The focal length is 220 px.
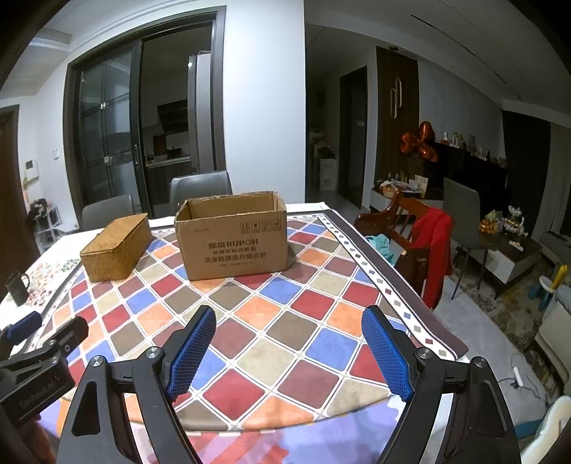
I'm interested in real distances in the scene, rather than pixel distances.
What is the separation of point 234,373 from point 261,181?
4.892ft

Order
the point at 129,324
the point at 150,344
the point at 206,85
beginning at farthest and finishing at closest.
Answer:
1. the point at 206,85
2. the point at 129,324
3. the point at 150,344

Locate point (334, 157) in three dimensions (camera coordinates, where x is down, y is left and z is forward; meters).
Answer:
(-1.582, -0.824, 3.653)

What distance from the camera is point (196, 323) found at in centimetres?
9.3

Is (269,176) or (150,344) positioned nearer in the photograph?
(150,344)

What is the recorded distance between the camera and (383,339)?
0.282 ft

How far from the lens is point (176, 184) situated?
116.2cm

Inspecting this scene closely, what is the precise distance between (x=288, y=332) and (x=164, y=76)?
13.580 feet

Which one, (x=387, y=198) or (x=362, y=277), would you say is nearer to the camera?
(x=362, y=277)

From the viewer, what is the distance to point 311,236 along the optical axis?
0.668m

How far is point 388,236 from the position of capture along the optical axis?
0.967 meters

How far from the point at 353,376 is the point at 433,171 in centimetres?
308.1

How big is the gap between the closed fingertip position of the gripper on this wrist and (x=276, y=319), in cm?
26.6

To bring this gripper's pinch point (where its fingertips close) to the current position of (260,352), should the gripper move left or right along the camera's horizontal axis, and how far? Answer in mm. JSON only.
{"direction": "left", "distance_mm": 46}

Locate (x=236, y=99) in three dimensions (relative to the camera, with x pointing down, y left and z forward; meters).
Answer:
(-1.027, 0.367, 1.266)

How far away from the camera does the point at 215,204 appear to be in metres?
0.537

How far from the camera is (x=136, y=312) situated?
1.204 ft

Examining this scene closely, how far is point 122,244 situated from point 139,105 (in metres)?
1.544

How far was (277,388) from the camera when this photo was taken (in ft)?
0.845

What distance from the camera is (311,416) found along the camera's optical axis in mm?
216

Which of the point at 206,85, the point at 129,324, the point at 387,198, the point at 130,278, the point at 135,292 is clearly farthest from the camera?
the point at 387,198

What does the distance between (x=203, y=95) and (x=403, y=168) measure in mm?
2453

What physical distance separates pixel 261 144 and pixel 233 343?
4.762 ft

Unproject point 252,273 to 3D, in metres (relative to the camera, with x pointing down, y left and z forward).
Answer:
(0.064, 0.082, 0.493)

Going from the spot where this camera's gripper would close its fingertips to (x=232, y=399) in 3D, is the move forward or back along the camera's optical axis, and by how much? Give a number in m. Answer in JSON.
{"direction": "forward", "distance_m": 0.108}

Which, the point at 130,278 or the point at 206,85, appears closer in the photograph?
the point at 130,278

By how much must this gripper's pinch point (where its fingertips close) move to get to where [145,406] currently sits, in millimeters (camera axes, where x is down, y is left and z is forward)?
(13, 46, -86)
